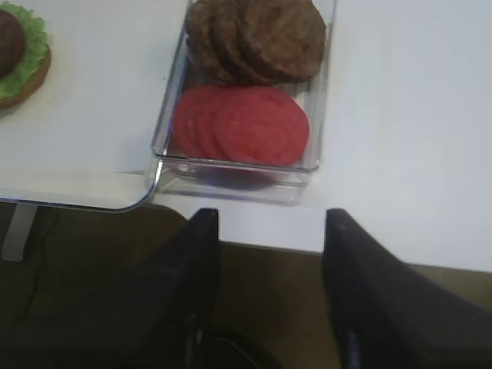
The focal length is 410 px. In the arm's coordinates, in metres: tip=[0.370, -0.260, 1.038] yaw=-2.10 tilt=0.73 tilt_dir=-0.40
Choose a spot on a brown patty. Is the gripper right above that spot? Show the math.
Brown patty: pixel (282, 36)
Going straight down, the gripper lands at: (302, 291)
Offset right in the image ≈ -0.012 m
Offset up in the image ≈ 0.207 m
Image right, in the arm's axes = (cos(yaw), sin(yaw)) = (cos(-2.10), sin(-2.10)) = (-0.505, -0.863)
Image up, in the arm's axes = (-sin(yaw), cos(yaw)) = (0.863, -0.505)
Move = offset right × image right + offset up × image up = -0.012 × (-0.505, -0.863) + 0.207 × (0.863, -0.505) = (0.185, -0.094) m
New position = tip + move = (0.370, -0.260) + (0.185, -0.094) = (0.555, -0.354) m
Distance to move = √(0.185² + (-0.094)²) = 0.208 m
Lined up (within 0.02 m)? 0.208 ≥ 0.02, so no
